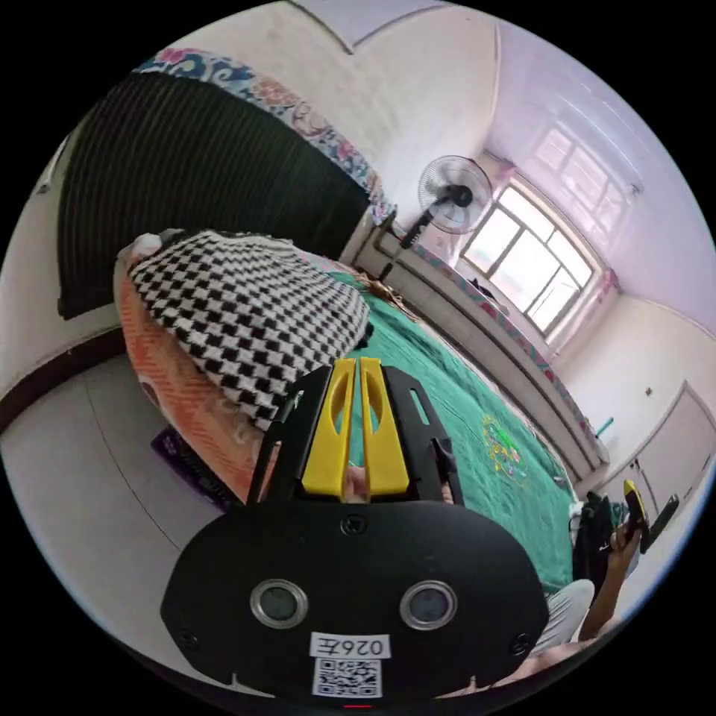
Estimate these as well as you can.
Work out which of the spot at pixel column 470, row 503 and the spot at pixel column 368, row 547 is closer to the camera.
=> spot at pixel column 368, row 547
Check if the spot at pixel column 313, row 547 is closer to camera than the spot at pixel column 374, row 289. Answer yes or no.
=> Yes.
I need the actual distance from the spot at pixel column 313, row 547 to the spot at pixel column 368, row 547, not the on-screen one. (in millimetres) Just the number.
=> 14
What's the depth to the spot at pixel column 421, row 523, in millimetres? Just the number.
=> 46
